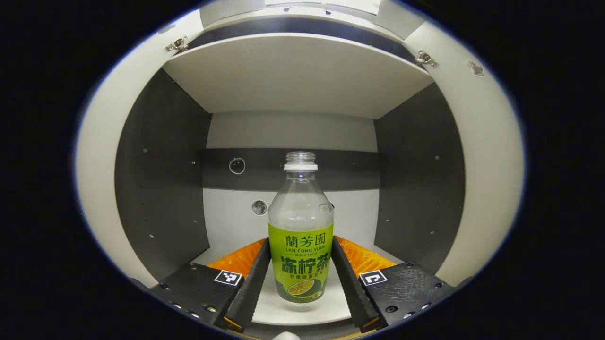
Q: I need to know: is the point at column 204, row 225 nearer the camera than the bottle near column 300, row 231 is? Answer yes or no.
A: no
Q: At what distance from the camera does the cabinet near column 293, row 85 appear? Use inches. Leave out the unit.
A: 9.8
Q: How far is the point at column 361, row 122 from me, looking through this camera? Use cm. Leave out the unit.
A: 39.7
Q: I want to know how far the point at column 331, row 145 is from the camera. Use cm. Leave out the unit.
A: 37.8
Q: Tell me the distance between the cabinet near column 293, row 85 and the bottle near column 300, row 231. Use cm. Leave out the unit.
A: 28.2
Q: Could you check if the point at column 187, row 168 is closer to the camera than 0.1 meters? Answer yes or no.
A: no
